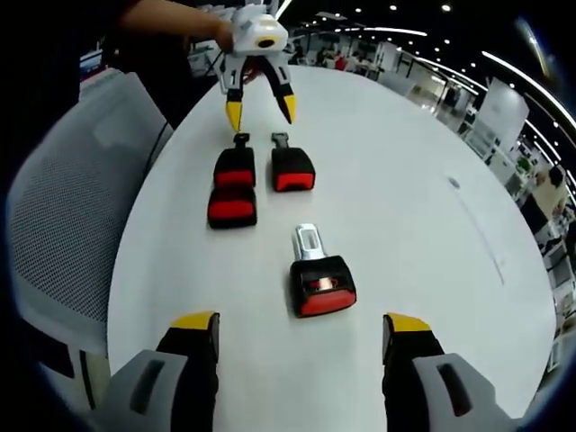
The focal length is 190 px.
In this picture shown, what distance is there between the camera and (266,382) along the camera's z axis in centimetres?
11.4

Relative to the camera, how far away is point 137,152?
0.277m

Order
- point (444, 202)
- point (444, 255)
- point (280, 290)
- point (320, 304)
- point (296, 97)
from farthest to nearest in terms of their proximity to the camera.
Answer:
point (296, 97) > point (444, 202) > point (444, 255) > point (280, 290) > point (320, 304)

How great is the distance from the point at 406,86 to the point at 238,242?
5.054 ft

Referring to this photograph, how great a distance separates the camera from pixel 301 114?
40.2 cm

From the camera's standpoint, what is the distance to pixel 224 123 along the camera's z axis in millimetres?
351

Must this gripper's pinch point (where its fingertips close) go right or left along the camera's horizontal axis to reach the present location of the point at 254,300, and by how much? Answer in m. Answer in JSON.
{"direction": "left", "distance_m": 0.040}

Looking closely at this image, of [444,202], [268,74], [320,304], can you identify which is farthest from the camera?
[444,202]

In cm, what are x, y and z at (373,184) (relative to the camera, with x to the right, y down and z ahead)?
(11.9, -5.8, 27.0)

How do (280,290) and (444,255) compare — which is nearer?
(280,290)

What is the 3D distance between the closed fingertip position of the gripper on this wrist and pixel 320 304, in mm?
24

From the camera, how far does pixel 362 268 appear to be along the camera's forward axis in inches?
7.33

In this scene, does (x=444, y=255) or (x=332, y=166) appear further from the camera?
(x=332, y=166)

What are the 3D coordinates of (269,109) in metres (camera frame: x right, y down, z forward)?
(-0.062, -0.282, 0.413)

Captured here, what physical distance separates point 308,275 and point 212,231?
0.375 ft

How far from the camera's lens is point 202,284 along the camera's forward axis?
6.26 inches

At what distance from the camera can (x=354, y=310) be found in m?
0.160

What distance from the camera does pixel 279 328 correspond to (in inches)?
5.72

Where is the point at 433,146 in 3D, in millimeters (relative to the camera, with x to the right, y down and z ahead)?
(426, -235, 438)

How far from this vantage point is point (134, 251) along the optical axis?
0.165m

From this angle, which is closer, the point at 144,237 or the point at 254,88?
the point at 144,237

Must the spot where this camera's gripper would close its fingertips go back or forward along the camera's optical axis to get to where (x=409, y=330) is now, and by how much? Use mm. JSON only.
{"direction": "back", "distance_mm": 52}

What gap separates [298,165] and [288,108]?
11.5 centimetres

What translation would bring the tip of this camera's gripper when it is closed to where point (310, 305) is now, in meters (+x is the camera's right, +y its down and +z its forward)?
(0.008, 0.004, 0.015)

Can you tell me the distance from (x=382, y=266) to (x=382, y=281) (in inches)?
0.67

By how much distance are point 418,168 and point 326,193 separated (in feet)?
0.810

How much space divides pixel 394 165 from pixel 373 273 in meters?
0.236
